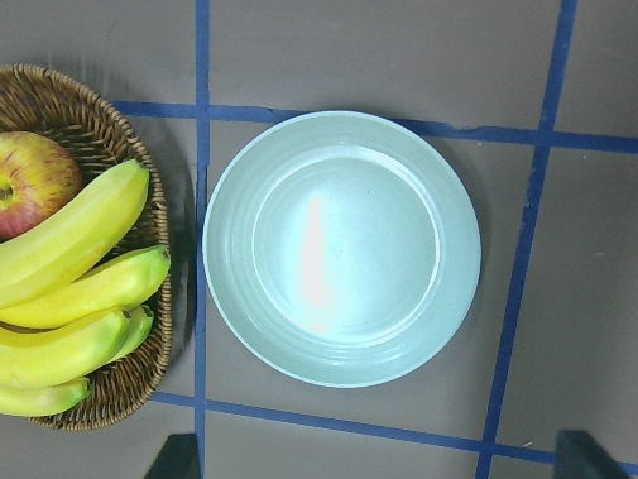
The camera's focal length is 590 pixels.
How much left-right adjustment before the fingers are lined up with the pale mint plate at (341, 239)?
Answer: left by 1.2 centimetres
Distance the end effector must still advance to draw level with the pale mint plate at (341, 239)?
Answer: 27.9 centimetres
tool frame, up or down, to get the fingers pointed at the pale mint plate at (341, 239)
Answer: up
